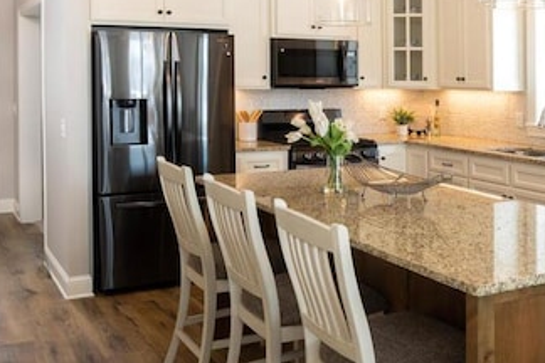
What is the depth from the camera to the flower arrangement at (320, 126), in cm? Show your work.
Opposite edges: (291, 120), (355, 141)
Real span across the line of sight ≈ 29.4 cm
Apparent span = √((355 - 291)² + (141 - 120)²) = 67 px
Focal length ≈ 800 px
Distance from the camera = focal length · real span / apparent span = 800 · 29.4 / 67 = 351.0 cm
